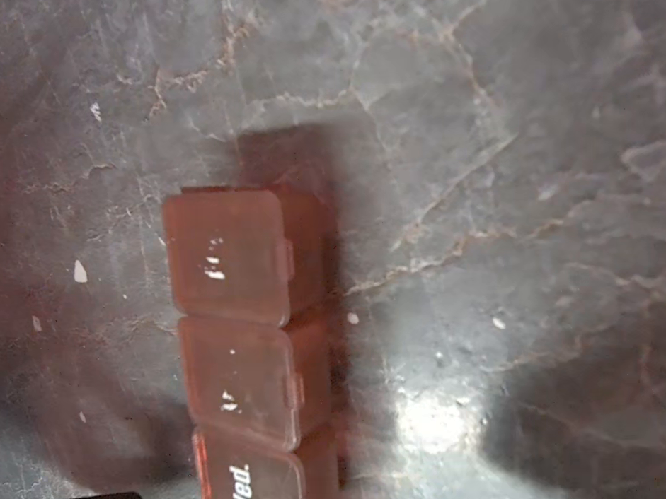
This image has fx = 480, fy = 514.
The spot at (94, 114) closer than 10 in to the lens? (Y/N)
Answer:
Y.
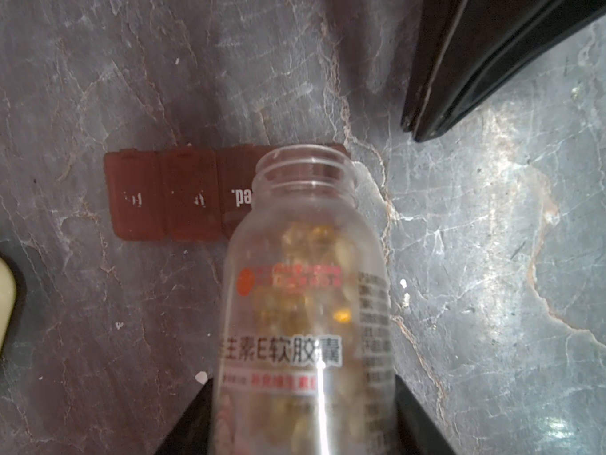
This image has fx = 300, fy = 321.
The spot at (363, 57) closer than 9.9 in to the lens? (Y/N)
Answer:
Y.
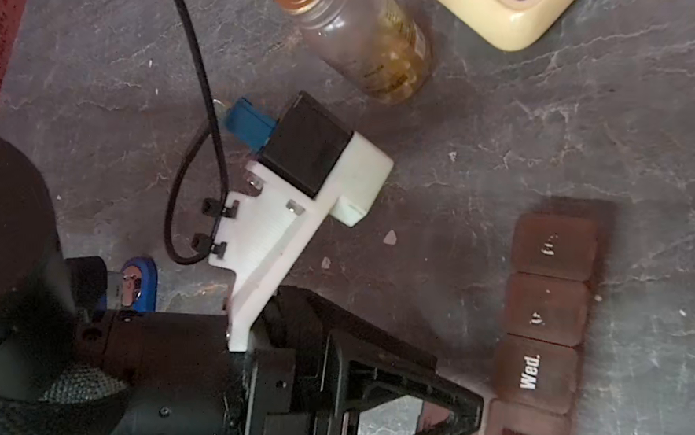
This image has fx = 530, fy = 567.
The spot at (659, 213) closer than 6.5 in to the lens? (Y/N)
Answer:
N.
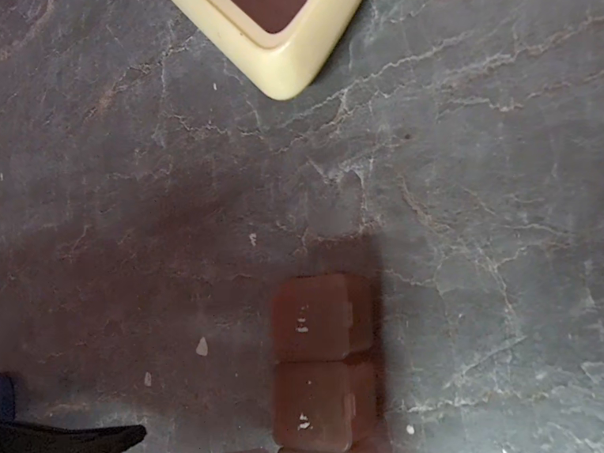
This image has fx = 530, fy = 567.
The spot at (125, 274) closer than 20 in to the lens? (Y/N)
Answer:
Y.
